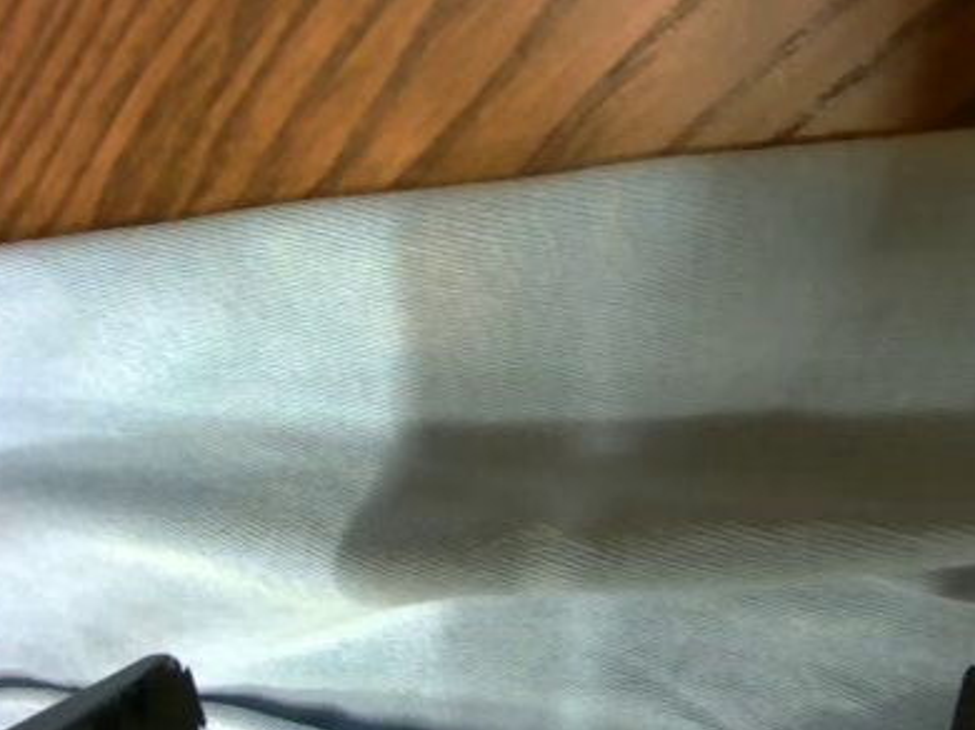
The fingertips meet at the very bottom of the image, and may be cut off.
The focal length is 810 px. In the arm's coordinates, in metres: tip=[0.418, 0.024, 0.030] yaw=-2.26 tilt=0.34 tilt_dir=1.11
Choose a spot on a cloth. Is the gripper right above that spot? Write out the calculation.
Cloth: at (578, 473)
Going straight down, the gripper lands at: (652, 524)
Gap right in the image ≈ -0.012 m
Gap up in the image ≈ 0.007 m
Image right, in the arm's axes = (cos(yaw), sin(yaw)) = (cos(-2.26), sin(-2.26)) = (-0.636, -0.772)
Image up, in the arm's axes = (-sin(yaw), cos(yaw)) = (0.772, -0.636)
Move = gap right × image right + gap up × image up = -0.012 × (-0.636, -0.772) + 0.007 × (0.772, -0.636) = (0.013, 0.005) m
New position = tip + move = (0.418, 0.024) + (0.013, 0.005) = (0.431, 0.029) m
Length of the move = √(0.013² + 0.005²) = 0.014 m
Lined up (within 0.02 m)? 0.014 < 0.02, so yes
